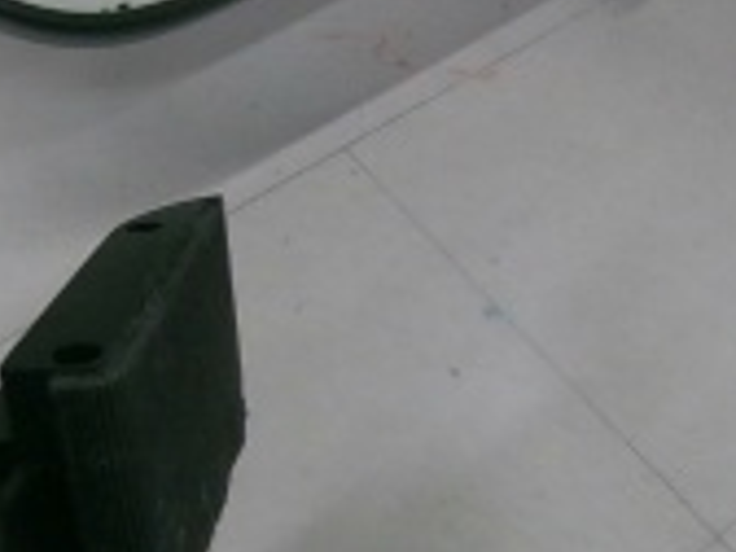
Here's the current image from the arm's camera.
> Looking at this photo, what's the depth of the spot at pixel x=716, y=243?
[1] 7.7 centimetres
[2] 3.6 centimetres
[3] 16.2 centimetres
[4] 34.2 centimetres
[3]
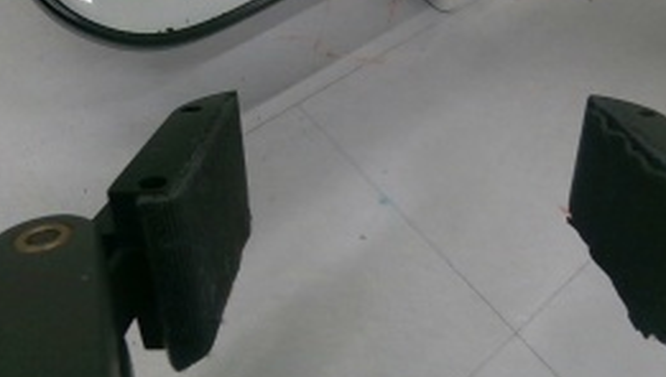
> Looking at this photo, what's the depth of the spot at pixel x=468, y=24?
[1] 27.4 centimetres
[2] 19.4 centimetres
[2]
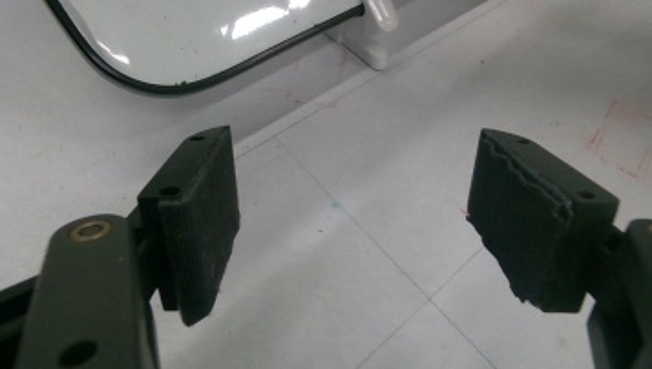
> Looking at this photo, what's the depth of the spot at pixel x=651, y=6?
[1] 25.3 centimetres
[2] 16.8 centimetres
[1]
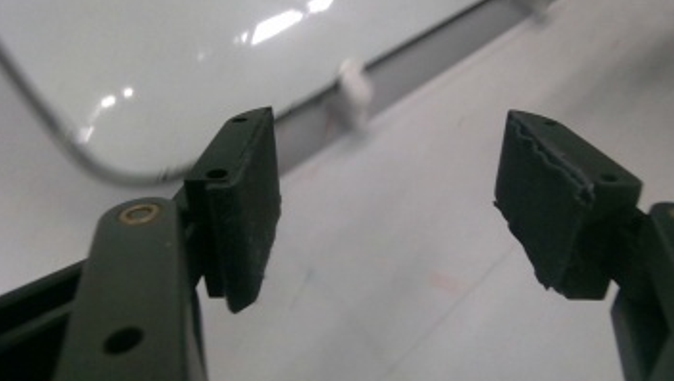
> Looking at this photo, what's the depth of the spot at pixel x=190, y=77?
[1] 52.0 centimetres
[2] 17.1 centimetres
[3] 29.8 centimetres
[2]
